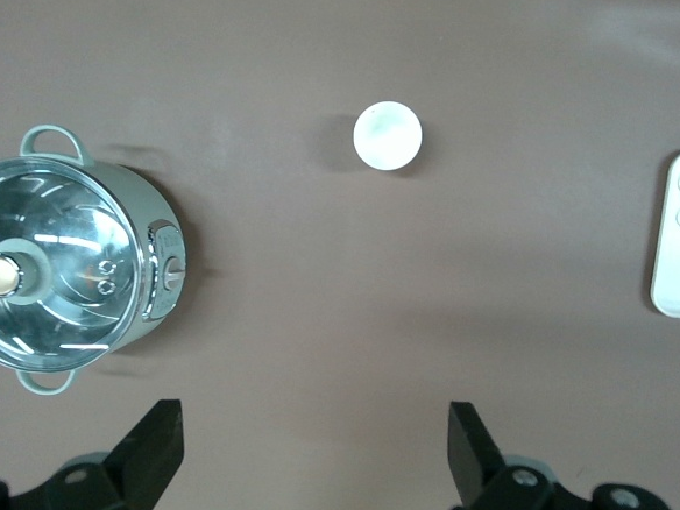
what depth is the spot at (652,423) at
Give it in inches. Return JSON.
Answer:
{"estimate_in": 24.5}
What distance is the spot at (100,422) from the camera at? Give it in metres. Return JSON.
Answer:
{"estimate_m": 0.659}
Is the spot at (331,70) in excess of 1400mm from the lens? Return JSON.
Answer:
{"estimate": false}
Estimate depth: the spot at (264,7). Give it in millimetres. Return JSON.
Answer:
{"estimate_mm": 581}
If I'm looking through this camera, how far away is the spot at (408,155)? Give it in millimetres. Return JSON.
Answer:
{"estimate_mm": 513}
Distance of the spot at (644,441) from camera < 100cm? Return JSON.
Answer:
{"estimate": true}
